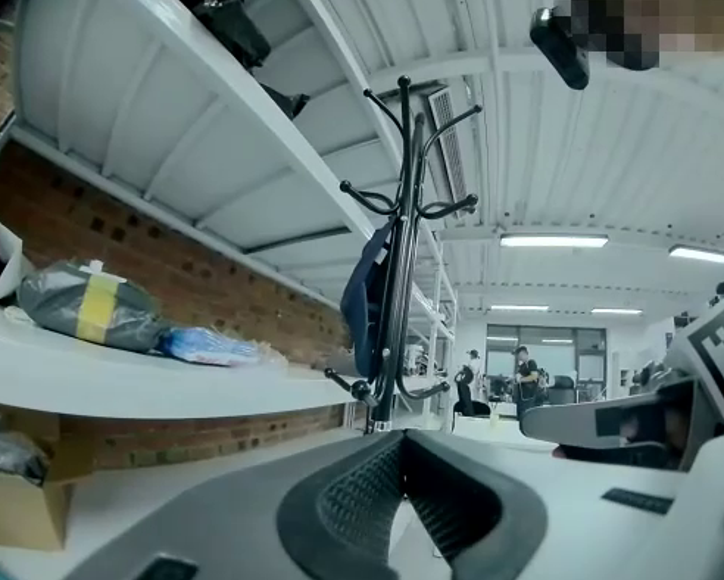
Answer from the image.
Looking at this photo, what's the depth of the rack near column 400, row 243? In feet, please.
It's about 1.3 ft away.
If you measured from the camera, would point column 378, row 371 or point column 247, row 227 be closer?
That would be point column 378, row 371.
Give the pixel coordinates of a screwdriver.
The camera can't see the screwdriver from here.
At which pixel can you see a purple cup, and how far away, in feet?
I can't tell, because I don't see any purple cup.
